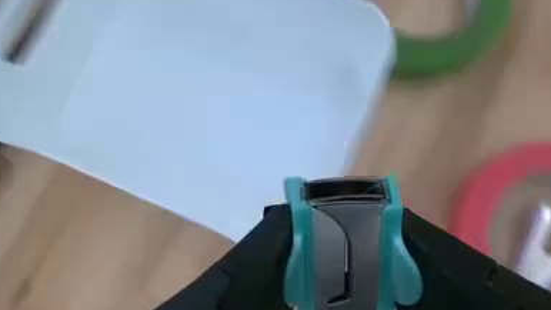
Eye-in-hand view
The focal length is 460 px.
> Give me the depth of point (239, 15).
296 mm
> Give me the depth of point (327, 190).
98 mm
> Give me the depth of point (401, 56).
285 mm
> Give me the depth of point (521, 49).
305 mm
> Give me the depth of point (498, 206).
288 mm
> Give me the depth of point (410, 160).
297 mm
